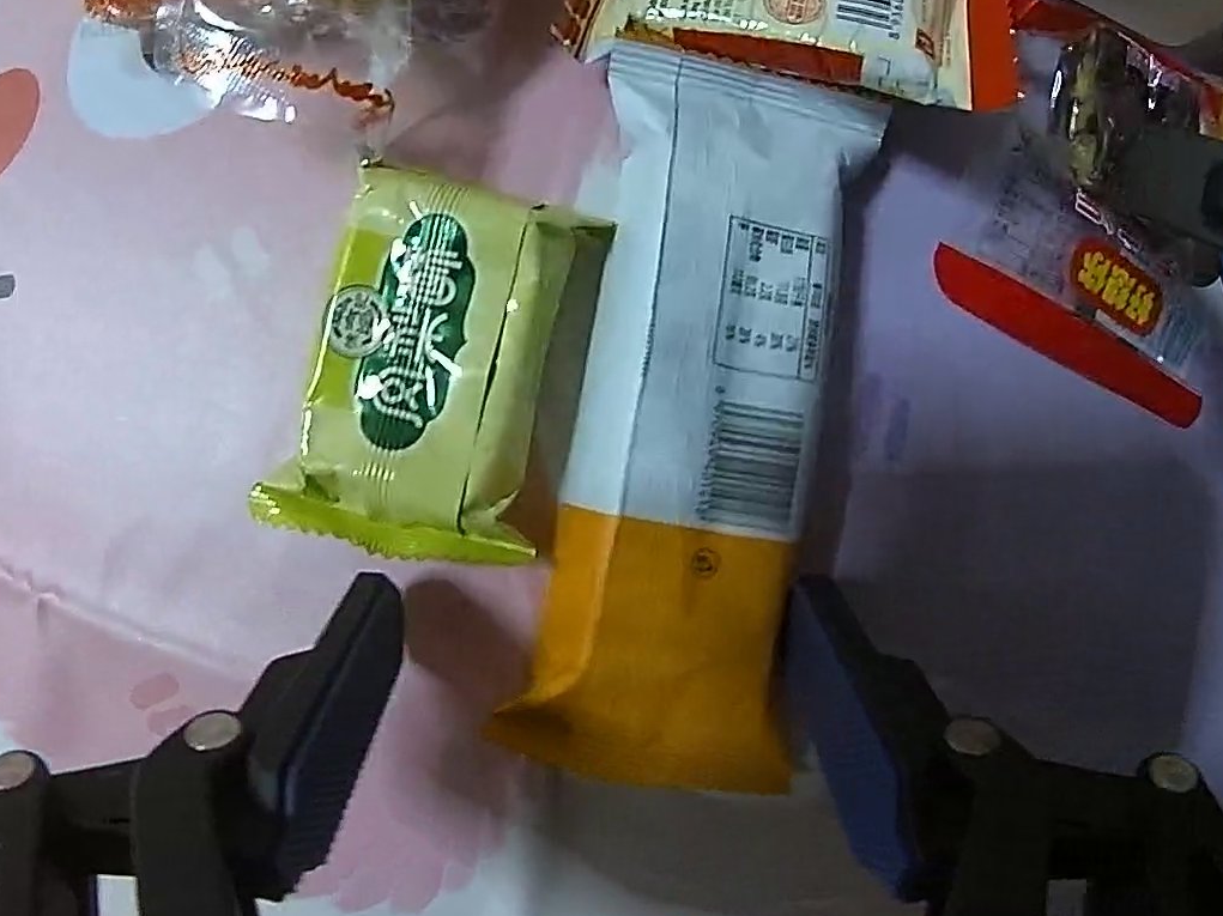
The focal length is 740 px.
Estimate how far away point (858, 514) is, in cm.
12.7
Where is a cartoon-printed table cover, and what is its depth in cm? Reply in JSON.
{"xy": [32, 290], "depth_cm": 13.0}
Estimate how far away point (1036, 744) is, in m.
0.122
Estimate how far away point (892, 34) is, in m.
0.109
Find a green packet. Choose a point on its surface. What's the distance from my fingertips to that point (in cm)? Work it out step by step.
Where the fingertips would meet: at (582, 595), depth ~ 13.1 cm
Green packet: at (439, 322), depth ~ 11.1 cm
Ahead = object depth - fingertip depth = 11.1 - 13.1 = -2.0 cm
Right of the fingertips ~ -2.2 cm
Down from the fingertips ~ -4.7 cm
Total distance = sqrt(ahead**2 + right**2 + down**2) = sqrt((-2.0)**2 + (-2.2)**2 + (-4.7)**2) = 5.6 cm
